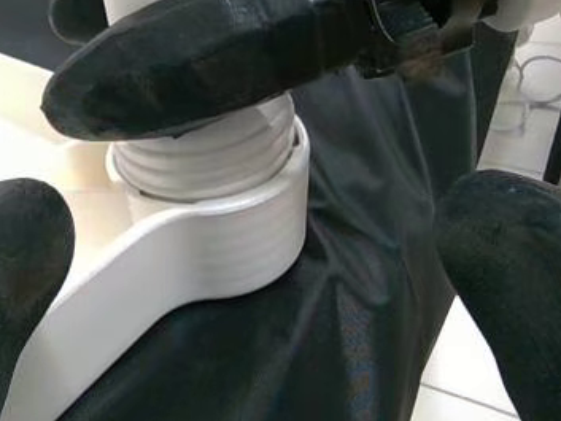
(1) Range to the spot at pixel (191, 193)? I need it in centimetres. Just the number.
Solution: 16.6
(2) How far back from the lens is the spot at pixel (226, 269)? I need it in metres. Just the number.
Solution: 0.178
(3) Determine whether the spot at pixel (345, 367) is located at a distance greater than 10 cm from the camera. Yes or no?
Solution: yes
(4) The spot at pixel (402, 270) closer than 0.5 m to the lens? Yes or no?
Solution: yes
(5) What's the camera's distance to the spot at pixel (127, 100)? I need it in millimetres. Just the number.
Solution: 129
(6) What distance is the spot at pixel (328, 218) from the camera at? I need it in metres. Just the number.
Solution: 0.213
